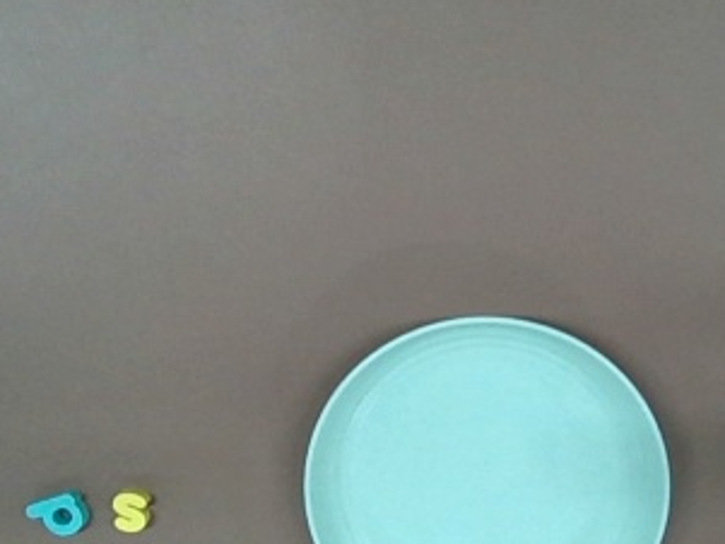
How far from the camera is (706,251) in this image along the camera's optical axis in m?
0.48

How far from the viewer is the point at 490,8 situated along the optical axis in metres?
0.48

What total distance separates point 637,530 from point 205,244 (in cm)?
28.5

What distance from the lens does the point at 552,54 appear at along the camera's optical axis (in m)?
0.48

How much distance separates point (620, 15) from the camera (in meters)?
0.47

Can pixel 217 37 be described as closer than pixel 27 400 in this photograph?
Yes

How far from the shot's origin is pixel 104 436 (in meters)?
0.55

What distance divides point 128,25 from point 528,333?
0.27 meters

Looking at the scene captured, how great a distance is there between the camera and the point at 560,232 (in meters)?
0.49

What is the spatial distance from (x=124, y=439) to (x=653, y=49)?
363 millimetres

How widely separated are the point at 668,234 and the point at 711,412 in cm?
10.3

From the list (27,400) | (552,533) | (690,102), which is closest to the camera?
(690,102)

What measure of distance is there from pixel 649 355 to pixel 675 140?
115 millimetres

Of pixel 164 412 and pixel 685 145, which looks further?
pixel 164 412

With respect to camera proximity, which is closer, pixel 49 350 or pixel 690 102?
pixel 690 102

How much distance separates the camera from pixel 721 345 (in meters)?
0.49

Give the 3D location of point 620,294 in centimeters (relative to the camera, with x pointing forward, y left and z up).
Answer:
(49.3, -13.9, -1.3)

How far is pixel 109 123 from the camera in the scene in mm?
519

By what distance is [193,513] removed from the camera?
1.801 feet

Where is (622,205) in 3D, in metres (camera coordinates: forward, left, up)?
(0.486, -0.138, 0.035)

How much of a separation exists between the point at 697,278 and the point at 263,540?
11.39 inches

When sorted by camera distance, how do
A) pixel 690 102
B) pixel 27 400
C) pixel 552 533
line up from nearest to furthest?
pixel 690 102
pixel 552 533
pixel 27 400

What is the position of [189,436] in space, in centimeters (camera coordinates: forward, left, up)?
(54.2, 9.9, -9.6)
